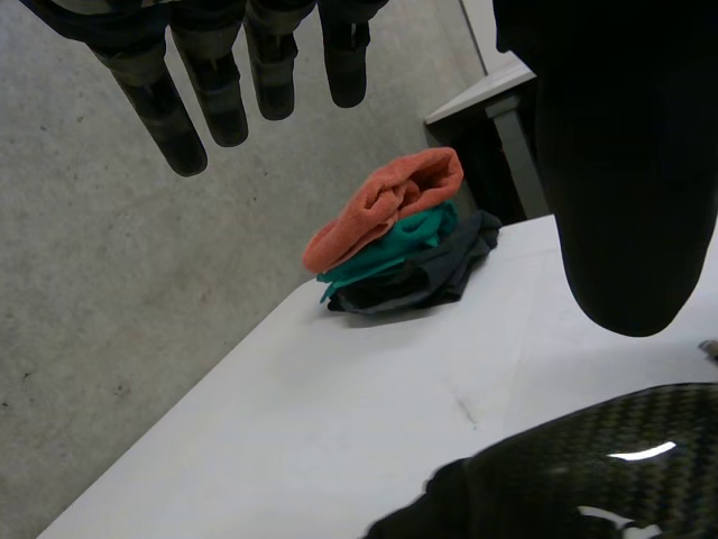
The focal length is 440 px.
- Please tell me the depth of the spot at (384, 156) as seen from the camera.
- 54.6 inches
- Let me check the distance from the spot at (141, 225) to the spot at (1, 165).
- 7.6 inches
- Check which of the spot at (290, 312) and the spot at (28, 427) is farther from the camera.
- the spot at (290, 312)
- Tell me how far into the scene the spot at (269, 513) sits, measured from the camera.
- 14.9 inches
- How far away from the viewer does the spot at (141, 225) sit?
- 28.1 inches
